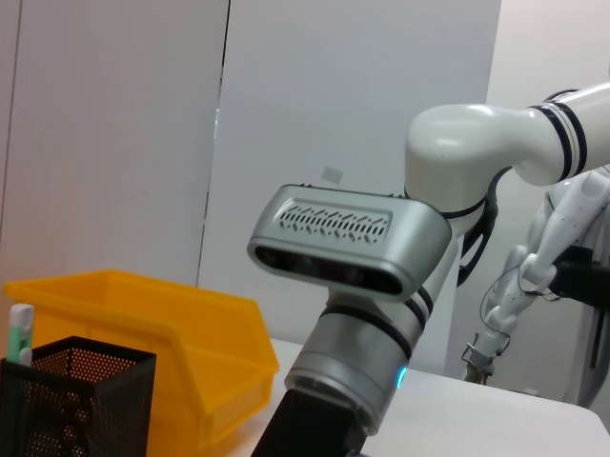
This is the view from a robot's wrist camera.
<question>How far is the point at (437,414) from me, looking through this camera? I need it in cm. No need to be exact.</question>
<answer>Roughly 66 centimetres.</answer>
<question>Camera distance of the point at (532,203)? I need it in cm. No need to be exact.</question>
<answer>Roughly 237 centimetres.</answer>
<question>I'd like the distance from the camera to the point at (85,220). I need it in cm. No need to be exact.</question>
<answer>Roughly 65 centimetres.</answer>
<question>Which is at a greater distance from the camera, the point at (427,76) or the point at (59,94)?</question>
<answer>The point at (427,76).</answer>
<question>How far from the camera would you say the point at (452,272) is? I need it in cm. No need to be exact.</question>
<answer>Roughly 83 centimetres.</answer>
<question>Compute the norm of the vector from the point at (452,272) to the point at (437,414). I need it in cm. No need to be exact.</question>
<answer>Roughly 24 centimetres.</answer>
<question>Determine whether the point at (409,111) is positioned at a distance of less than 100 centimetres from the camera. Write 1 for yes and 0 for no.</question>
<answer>1</answer>
